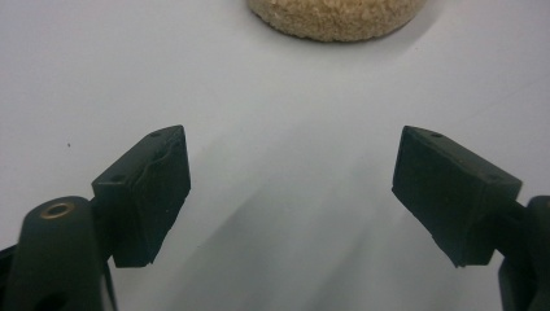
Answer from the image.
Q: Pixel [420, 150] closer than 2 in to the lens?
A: no
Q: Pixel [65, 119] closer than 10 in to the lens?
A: yes
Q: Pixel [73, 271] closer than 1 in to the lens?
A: no
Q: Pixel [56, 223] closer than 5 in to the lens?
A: yes
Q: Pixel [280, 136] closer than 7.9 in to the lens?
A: yes
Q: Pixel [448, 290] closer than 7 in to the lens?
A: yes
